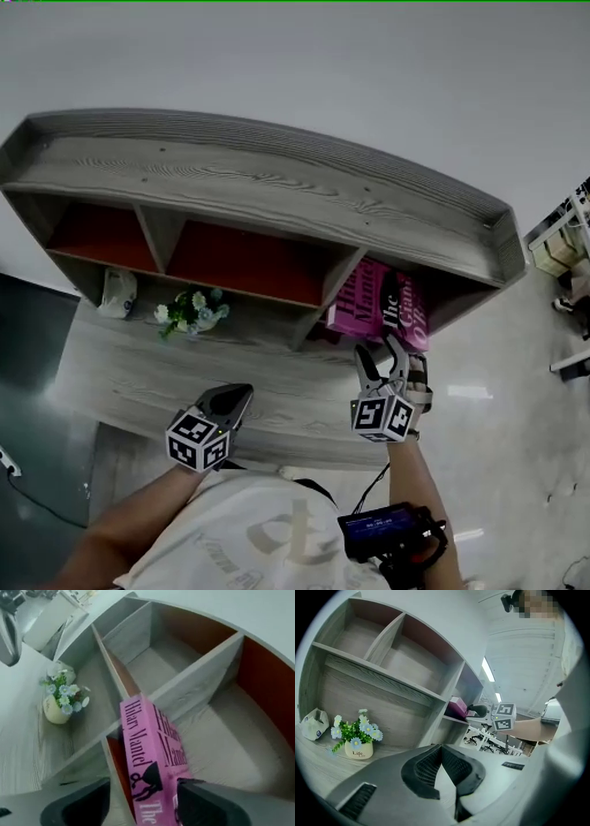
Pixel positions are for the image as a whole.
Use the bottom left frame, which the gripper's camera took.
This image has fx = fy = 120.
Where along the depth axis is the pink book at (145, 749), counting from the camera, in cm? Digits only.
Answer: 10.6
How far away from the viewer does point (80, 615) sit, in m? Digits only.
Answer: 1.770
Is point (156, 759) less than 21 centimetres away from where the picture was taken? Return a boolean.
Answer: True
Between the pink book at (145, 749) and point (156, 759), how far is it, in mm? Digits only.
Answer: 14
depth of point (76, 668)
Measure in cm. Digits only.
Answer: 65.3
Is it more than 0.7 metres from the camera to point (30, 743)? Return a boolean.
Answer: False
